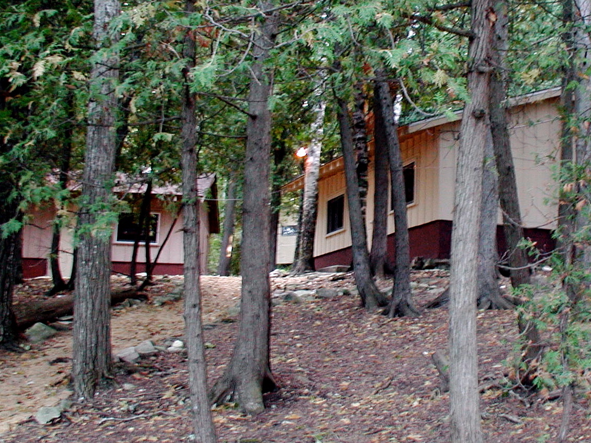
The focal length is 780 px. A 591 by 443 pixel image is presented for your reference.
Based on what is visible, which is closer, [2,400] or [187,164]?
[187,164]

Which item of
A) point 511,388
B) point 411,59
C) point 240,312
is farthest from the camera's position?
point 240,312

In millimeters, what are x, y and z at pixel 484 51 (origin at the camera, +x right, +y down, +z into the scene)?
(1415, -1275, 5769)

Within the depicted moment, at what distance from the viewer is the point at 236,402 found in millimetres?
8797

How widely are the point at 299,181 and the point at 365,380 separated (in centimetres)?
1507

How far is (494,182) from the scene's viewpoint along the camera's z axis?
10.6 m

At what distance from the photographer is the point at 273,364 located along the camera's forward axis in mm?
10279

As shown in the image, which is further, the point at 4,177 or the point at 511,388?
the point at 4,177

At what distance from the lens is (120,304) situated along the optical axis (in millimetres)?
14657

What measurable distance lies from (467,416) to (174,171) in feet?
27.2

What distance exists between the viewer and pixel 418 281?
1532 cm

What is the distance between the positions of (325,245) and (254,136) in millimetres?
15134

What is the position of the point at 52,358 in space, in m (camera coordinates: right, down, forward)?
(-3.42, 1.93, 11.19)

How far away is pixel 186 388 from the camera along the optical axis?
9628 mm

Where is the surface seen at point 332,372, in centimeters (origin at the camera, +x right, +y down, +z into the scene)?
(48, 194, 1001)

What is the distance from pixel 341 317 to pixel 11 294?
5071 millimetres

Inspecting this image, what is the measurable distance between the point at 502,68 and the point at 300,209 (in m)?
15.3

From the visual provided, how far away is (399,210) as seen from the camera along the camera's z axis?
12.6 metres

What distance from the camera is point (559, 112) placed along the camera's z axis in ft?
21.9

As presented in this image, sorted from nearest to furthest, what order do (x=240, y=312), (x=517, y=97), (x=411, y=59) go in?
(x=411, y=59), (x=240, y=312), (x=517, y=97)

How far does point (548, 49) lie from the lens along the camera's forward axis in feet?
23.3

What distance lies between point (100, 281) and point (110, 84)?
3.05 meters

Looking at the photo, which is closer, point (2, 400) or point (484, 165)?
point (484, 165)
